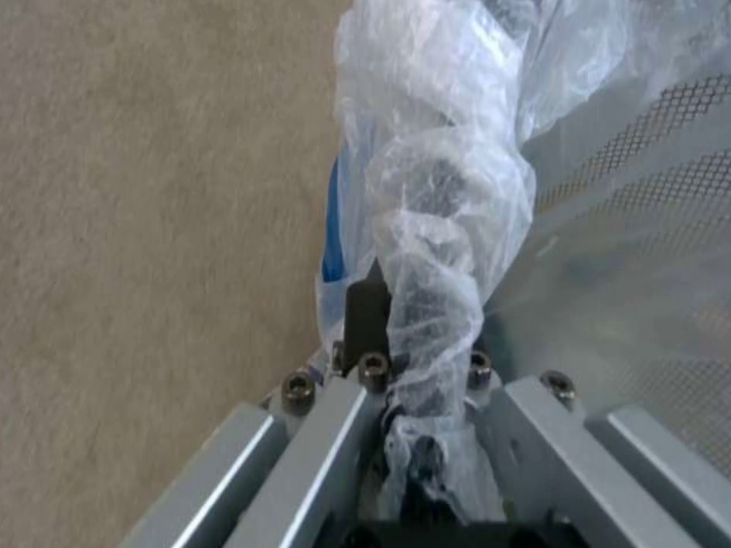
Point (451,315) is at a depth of 0.10 m.
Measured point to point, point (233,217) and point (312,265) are 0.09 m apart.
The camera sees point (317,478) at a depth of 0.07 m.
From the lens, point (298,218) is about 0.43 m away.
